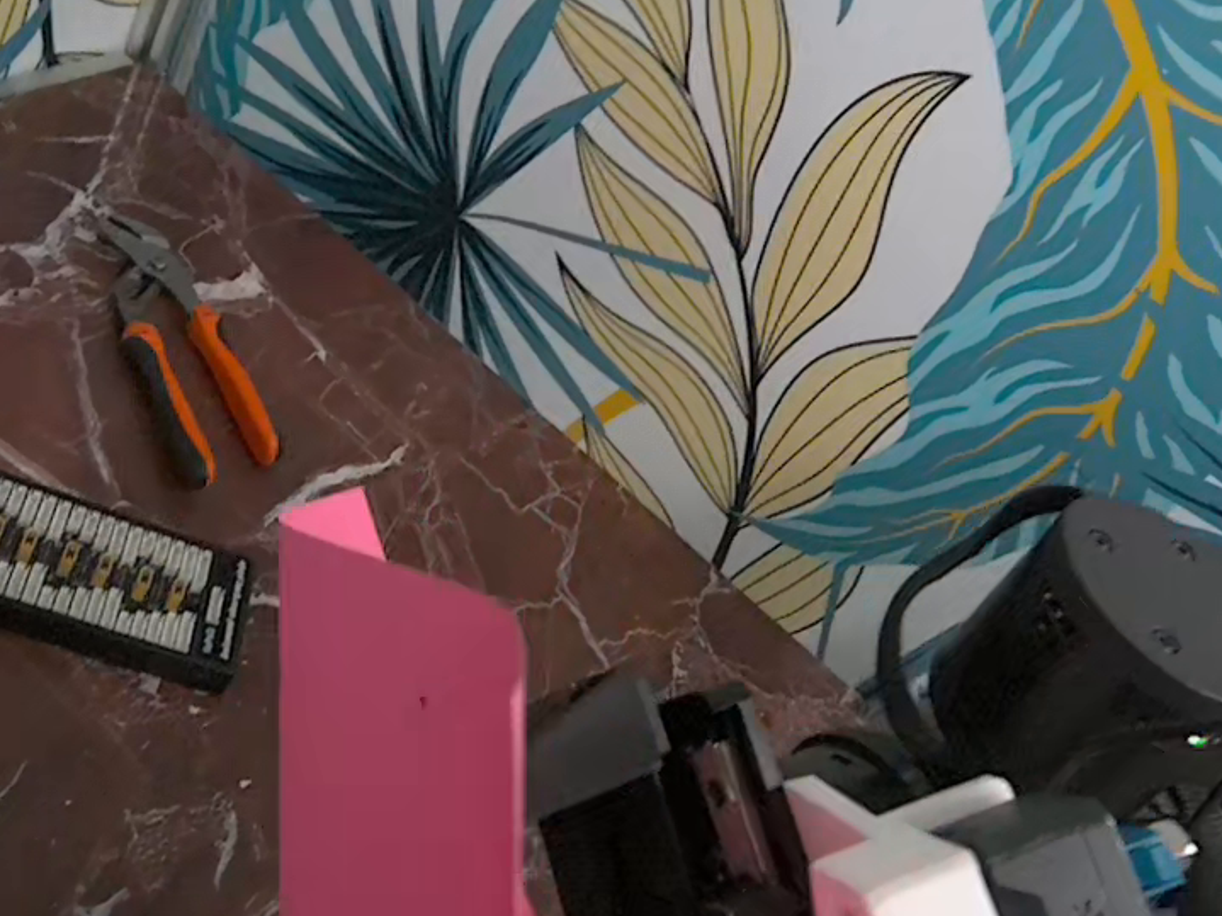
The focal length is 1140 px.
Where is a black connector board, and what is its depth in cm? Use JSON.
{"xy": [39, 565], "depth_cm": 52.3}
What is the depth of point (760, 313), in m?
0.788
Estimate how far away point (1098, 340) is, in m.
0.700
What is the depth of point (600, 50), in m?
0.770
